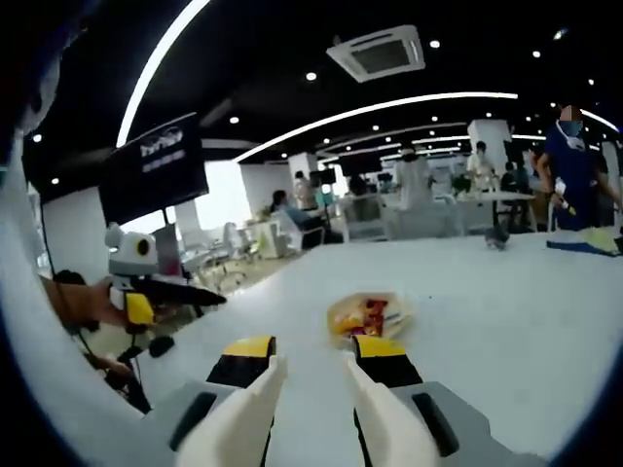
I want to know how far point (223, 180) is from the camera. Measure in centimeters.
506.8 centimeters
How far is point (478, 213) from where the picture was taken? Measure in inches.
63.5 inches
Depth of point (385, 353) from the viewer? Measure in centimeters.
8.3 centimeters
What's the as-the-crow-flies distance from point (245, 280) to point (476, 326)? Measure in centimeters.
326.2 centimeters
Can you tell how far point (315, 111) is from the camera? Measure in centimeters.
369.5 centimeters
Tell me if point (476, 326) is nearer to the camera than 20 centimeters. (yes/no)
No
